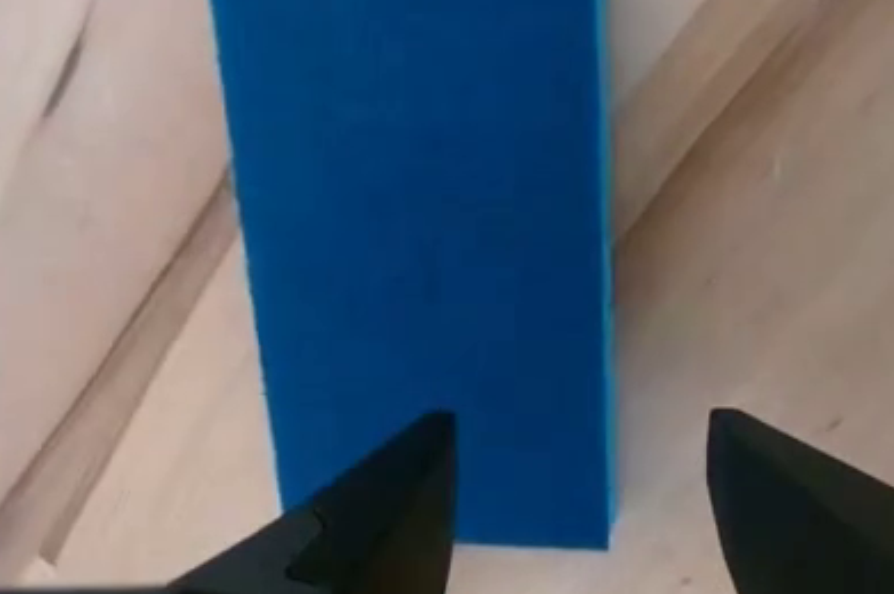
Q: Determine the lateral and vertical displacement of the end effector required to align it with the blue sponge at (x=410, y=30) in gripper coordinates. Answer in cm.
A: left: 2.7 cm, up: 5.8 cm
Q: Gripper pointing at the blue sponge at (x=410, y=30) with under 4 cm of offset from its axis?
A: no
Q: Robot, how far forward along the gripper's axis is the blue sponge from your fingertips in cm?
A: about 2.8 cm
